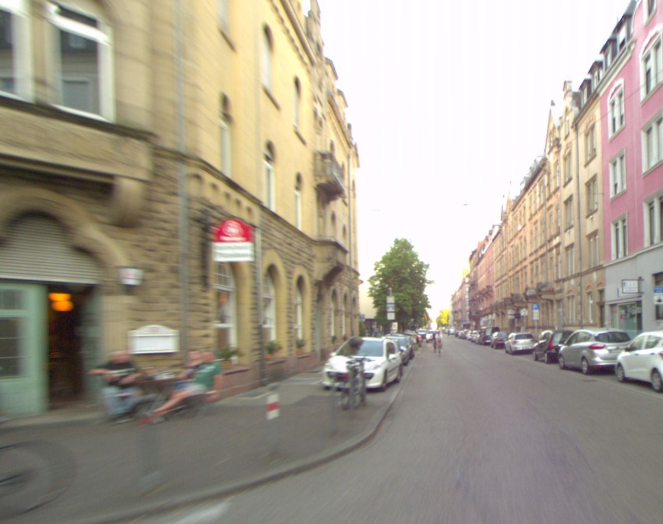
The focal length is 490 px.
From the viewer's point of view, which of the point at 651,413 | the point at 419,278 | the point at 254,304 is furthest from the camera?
the point at 419,278

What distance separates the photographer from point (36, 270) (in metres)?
10.7

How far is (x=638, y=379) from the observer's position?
1108cm

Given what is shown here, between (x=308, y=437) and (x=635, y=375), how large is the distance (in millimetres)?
8797

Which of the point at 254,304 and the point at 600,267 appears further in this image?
the point at 600,267

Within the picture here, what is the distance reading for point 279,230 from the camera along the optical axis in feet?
57.1

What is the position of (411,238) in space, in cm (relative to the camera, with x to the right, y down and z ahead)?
(833, -244, 5097)

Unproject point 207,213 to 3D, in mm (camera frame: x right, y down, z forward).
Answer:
(-2546, -992, 12567)

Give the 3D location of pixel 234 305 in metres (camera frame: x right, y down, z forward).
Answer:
(-2.38, 1.24, 14.42)

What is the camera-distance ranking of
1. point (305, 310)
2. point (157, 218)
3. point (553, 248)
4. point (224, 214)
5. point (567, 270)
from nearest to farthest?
point (157, 218), point (224, 214), point (305, 310), point (567, 270), point (553, 248)

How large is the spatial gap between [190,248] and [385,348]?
5.92 meters

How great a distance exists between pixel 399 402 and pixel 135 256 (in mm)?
6493

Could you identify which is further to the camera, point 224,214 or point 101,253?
point 224,214

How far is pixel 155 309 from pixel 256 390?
434cm

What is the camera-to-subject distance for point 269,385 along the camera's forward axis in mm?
15476

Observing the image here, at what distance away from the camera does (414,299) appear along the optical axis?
162 feet

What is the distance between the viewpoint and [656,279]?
748 inches

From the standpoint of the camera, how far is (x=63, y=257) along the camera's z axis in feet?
35.7

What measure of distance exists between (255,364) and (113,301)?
472 centimetres

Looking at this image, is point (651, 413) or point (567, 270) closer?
point (651, 413)

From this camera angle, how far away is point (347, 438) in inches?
317

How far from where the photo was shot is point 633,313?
843 inches

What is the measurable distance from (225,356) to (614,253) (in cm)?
2110
